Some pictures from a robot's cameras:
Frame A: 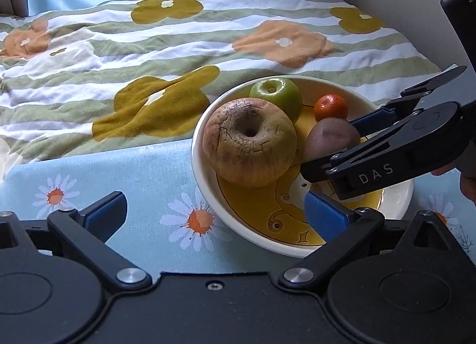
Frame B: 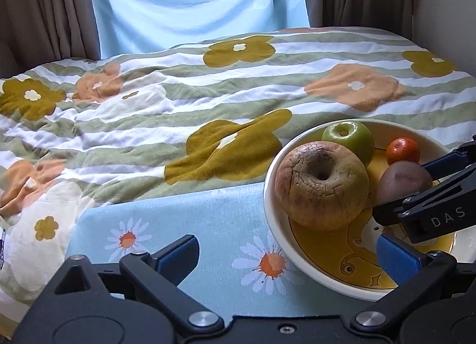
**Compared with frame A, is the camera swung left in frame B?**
Yes.

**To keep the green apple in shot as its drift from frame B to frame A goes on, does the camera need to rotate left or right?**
Left.

